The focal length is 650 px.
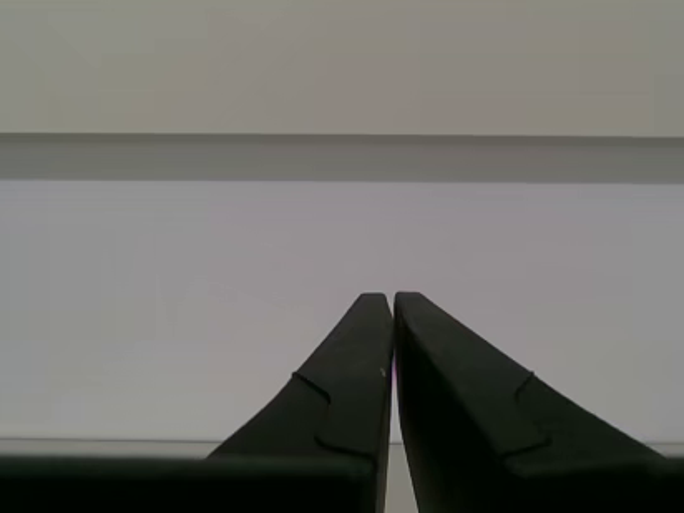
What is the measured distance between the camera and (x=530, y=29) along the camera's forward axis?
1.354 feet

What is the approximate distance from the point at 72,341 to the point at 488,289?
340mm

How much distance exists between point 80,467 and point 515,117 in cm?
44.1

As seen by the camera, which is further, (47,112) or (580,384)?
(580,384)

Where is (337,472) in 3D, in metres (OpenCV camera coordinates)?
(0.000, 0.011, 0.035)

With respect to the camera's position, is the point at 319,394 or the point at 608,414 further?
the point at 608,414

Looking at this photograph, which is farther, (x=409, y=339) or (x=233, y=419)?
(x=233, y=419)

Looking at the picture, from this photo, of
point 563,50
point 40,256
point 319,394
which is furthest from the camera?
point 40,256

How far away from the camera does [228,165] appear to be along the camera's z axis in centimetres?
48.4

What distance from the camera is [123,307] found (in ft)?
1.72

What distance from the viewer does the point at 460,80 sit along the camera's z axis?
428mm

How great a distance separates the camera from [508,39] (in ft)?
1.36

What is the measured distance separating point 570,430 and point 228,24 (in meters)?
0.39

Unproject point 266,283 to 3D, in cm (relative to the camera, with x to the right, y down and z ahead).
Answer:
(-6.0, 2.1, 51.9)

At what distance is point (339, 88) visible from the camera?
0.43m

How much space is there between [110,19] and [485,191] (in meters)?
0.29

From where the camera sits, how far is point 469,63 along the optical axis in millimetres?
423

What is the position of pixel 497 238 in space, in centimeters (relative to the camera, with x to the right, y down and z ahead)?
(12.0, -1.4, 50.9)

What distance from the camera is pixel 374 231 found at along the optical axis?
50.5 centimetres

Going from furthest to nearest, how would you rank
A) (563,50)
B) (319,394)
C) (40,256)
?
(40,256) > (563,50) > (319,394)

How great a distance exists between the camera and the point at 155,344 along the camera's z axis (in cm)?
53.6

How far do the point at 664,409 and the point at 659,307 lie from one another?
0.10 meters

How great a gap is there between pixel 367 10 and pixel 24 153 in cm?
27.6
